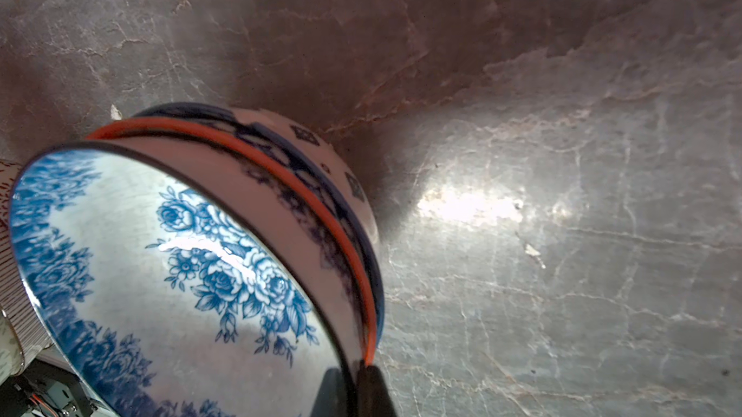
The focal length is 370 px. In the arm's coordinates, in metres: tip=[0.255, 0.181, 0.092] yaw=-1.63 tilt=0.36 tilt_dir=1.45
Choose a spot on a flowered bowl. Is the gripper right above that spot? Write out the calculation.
Flowered bowl: pixel (173, 284)
Going straight down, the gripper lands at: (414, 224)
Gap right in the picture ≈ -0.089 m
Gap up in the picture ≈ -0.016 m
Picture right, in the arm's axes = (cos(yaw), sin(yaw)) = (cos(-1.63), sin(-1.63)) = (-0.059, -0.998)
Picture up, in the arm's axes = (-sin(yaw), cos(yaw)) = (0.998, -0.059)
Move = gap right · picture right + gap up · picture up = -0.089 · (-0.059, -0.998) + (-0.016) · (0.998, -0.059) = (-0.011, 0.090) m
Target = tip + move = (0.255, 0.181) + (-0.011, 0.090) = (0.244, 0.271) m
Distance to move = √((-0.011)² + 0.090²) = 0.091 m
Lined up (within 0.02 m)? 0.091 ≥ 0.02, so no
